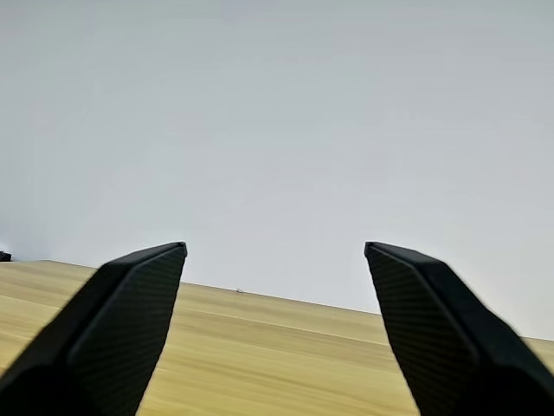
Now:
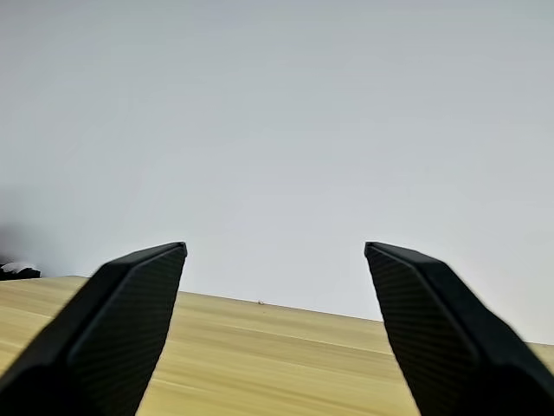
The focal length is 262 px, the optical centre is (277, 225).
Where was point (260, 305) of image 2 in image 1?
[239, 293]
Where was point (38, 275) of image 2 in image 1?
[9, 258]
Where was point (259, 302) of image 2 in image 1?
[237, 291]
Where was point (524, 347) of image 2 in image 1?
on the gripper
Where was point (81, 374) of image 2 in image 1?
on the gripper
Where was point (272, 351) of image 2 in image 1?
[244, 336]
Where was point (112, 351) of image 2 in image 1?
on the gripper
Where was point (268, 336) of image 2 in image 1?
[242, 322]
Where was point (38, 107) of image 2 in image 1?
[13, 84]
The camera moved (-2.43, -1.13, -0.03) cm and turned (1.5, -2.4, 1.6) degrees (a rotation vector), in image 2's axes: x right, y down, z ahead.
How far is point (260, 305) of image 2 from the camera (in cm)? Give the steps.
Match in image 1: (239, 293)
Lens distortion: small
Corrected for the turn = (239, 293) rotated by (-1.5, 2.4, -1.6) degrees = (252, 301)
Disparity in x = 252 - 260 = -8 px, too small to triangulate
Depth by eye ≈ 74.0 cm
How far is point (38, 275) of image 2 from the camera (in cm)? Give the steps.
Match in image 1: (9, 258)
Lens distortion: small
Corrected for the turn = (9, 258) rotated by (-1.5, 2.4, -1.6) degrees = (31, 271)
Disparity in x = 31 - 38 = -7 px, too small to triangulate
Depth by eye ≈ 85.3 cm
